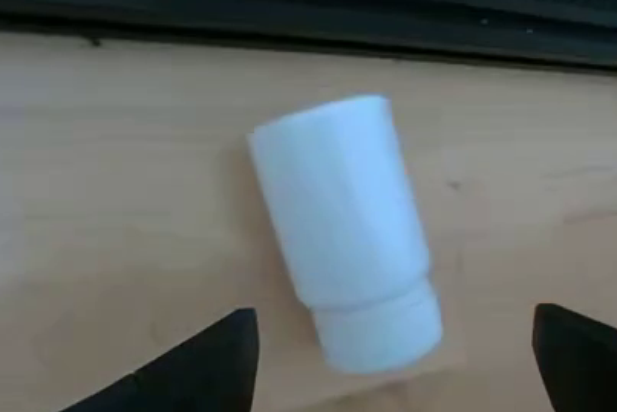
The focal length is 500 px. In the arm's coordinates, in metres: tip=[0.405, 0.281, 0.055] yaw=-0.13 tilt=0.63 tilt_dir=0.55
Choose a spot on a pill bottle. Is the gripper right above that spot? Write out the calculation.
Pill bottle: pixel (346, 230)
Spot straight below the gripper: (329, 306)
Error right in the picture ≈ 0.001 m
Error up in the picture ≈ 0.020 m
Picture right, in the arm's axes = (cos(yaw), sin(yaw)) = (cos(-0.13), sin(-0.13)) = (0.992, -0.130)
Picture up, in the arm's axes = (-sin(yaw), cos(yaw)) = (0.130, 0.992)
Move = error right × picture right + error up × picture up = 0.001 × (0.992, -0.130) + 0.020 × (0.130, 0.992) = (0.004, 0.020) m
New position = tip + move = (0.405, 0.281) + (0.004, 0.020) = (0.409, 0.301) m
Distance to move = √(0.004² + 0.020²) = 0.02040 m
Lined up (within 0.02 m)? 0.02040 ≥ 0.02, so no
